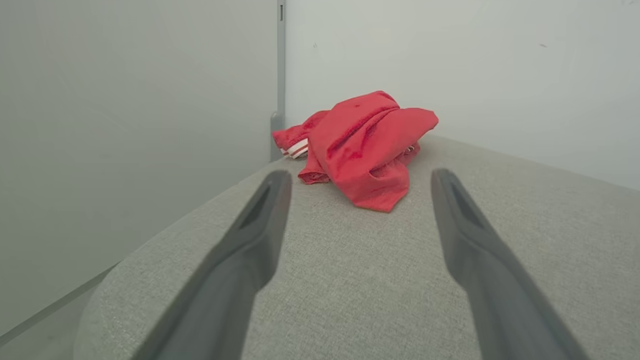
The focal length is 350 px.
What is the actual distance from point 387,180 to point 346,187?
0.146 feet

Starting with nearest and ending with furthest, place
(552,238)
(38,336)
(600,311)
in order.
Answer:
(600,311) < (552,238) < (38,336)

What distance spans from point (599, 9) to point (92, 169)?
0.892 meters

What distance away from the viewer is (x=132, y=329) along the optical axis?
0.982 ft

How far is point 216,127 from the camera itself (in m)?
0.818

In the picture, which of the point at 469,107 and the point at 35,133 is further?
the point at 469,107

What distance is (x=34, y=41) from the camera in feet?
1.637

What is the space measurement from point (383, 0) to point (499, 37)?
260mm

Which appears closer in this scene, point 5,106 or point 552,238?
point 552,238

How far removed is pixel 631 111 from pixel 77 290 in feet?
3.348

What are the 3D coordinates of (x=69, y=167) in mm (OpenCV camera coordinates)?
(-386, -20, 594)

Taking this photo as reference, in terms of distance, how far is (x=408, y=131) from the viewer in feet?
1.378

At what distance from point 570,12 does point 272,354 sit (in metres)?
0.682

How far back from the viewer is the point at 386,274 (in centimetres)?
30.2

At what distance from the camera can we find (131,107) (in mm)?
643

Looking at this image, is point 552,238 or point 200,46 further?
point 200,46

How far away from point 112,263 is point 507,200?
695 millimetres

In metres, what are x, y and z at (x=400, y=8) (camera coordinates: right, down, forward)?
(0.169, -0.364, 0.704)

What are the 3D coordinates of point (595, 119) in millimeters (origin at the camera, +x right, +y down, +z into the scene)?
(508, -109, 570)

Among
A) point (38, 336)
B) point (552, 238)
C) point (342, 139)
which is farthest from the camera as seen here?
point (38, 336)

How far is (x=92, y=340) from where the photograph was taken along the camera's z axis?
1.011 ft

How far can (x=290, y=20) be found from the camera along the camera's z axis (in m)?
0.878

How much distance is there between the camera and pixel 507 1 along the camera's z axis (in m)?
0.583
